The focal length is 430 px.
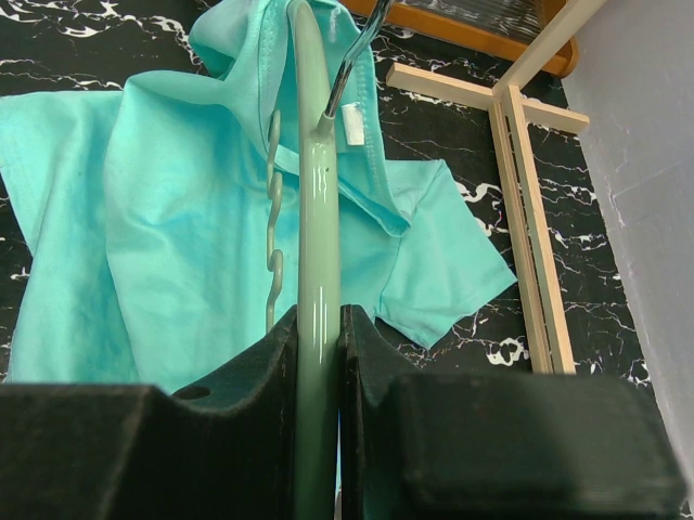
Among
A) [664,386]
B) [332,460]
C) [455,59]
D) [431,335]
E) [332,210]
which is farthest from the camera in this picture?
[455,59]

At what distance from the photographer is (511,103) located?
46.2cm

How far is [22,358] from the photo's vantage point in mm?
255

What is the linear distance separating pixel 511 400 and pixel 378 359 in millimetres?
61

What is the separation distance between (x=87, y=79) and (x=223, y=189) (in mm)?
170

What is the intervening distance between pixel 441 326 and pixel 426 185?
134 mm

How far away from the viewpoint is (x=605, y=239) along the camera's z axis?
1.632ft

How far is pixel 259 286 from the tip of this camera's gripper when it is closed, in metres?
0.178

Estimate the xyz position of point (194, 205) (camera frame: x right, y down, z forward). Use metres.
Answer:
(-0.106, -0.041, 0.295)

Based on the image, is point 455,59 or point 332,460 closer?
point 332,460

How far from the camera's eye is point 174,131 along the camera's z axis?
291 millimetres

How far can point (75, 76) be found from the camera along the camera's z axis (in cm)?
35.4

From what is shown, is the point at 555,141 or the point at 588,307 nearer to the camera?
the point at 588,307

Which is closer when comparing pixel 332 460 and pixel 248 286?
pixel 332 460

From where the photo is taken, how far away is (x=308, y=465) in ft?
0.333

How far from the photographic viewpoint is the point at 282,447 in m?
0.078

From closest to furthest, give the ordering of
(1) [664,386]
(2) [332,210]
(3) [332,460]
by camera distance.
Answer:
(3) [332,460] < (2) [332,210] < (1) [664,386]

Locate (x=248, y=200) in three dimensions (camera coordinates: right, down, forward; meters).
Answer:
(-0.075, -0.048, 0.324)

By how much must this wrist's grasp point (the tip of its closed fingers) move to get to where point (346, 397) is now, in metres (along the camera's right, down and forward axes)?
(0.008, 0.015, -0.048)

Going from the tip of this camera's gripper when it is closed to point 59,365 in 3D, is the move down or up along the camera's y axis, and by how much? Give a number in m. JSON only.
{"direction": "down", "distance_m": 0.045}

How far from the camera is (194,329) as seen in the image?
27.5cm

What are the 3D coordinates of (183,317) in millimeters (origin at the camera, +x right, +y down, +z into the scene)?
(-105, 35, 273)

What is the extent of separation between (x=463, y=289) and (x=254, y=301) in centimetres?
19.4

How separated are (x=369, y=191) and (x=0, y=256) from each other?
10.39 inches

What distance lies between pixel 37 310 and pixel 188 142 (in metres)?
0.144

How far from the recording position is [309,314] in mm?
115

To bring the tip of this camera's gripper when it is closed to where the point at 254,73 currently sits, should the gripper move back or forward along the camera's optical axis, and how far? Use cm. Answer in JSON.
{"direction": "forward", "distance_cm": 6.1}
